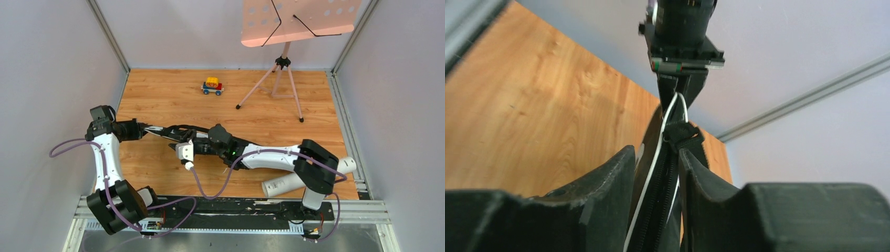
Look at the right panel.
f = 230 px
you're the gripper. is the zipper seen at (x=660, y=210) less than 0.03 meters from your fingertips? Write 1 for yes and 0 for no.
0
